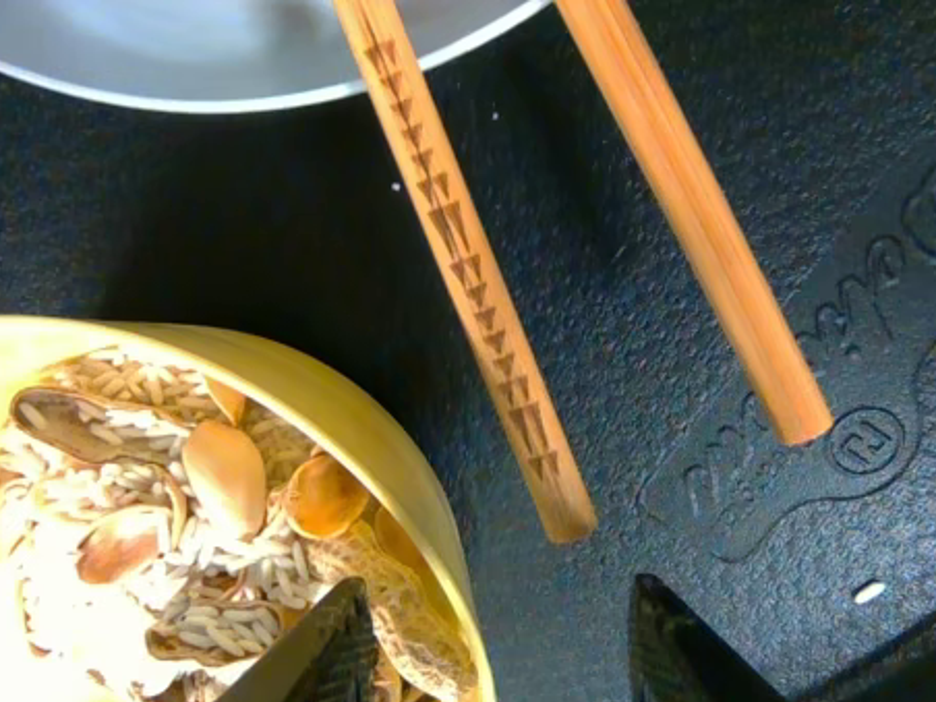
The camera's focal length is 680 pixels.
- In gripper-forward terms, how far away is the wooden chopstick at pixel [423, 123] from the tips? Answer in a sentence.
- The remaining forward travel before the fingers are even with the wooden chopstick at pixel [423, 123] is 2.4 cm.
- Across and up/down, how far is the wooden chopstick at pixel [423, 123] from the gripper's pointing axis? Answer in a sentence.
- The in-plane displacement from the gripper axis to the wooden chopstick at pixel [423, 123] amounts to 1.0 cm to the left and 6.3 cm up.
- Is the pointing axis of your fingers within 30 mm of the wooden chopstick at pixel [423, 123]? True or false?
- false
